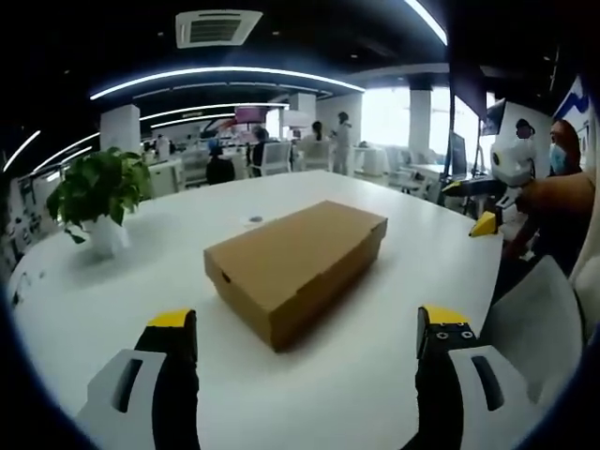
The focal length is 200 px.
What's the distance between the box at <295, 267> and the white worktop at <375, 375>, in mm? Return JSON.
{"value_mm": 171}
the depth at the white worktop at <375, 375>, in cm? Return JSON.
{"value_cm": 17.5}
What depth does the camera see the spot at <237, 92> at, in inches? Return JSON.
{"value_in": 192.6}
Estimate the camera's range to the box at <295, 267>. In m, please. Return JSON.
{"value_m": 0.233}
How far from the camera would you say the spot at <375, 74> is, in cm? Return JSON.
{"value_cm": 360.2}
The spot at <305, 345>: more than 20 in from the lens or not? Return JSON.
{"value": false}
